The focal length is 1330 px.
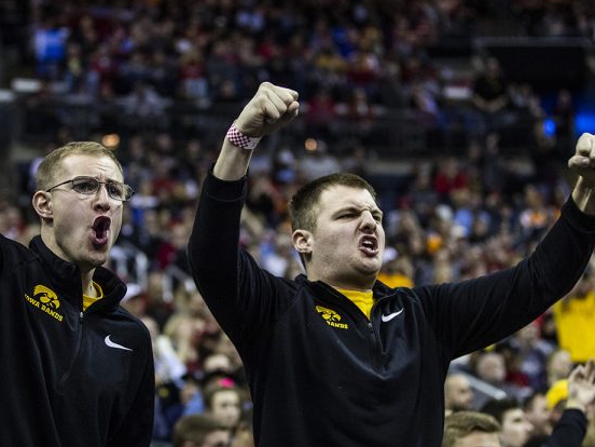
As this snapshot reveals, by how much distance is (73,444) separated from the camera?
3.45m

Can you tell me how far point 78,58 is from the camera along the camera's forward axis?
19.7 metres

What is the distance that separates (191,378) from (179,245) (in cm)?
524

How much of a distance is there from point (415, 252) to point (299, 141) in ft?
14.4

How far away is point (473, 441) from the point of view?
5.20m

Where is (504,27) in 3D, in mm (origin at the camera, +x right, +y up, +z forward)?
(3885, 3668, 25122)

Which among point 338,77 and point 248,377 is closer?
point 248,377

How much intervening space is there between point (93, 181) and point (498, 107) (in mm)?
17409

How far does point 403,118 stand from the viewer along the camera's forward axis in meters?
19.6

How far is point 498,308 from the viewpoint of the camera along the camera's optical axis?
13.0ft

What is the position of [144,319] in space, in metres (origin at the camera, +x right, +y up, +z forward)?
(-1.25, -0.78, 10.91)

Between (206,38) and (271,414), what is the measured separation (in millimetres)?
18526

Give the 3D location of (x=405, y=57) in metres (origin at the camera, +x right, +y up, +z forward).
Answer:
(1.86, 2.84, 22.95)

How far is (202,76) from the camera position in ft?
65.4

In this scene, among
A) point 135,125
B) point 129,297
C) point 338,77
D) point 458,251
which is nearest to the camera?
point 129,297

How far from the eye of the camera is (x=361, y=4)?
1007 inches

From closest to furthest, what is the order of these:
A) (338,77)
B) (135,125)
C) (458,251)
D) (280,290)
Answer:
(280,290) → (458,251) → (135,125) → (338,77)

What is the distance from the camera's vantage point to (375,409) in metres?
3.66

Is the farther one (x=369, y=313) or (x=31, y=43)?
(x=31, y=43)

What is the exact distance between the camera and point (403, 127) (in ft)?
64.1

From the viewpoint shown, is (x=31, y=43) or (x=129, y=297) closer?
(x=129, y=297)

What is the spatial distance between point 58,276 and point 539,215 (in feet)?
46.7

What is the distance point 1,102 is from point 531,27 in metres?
11.1
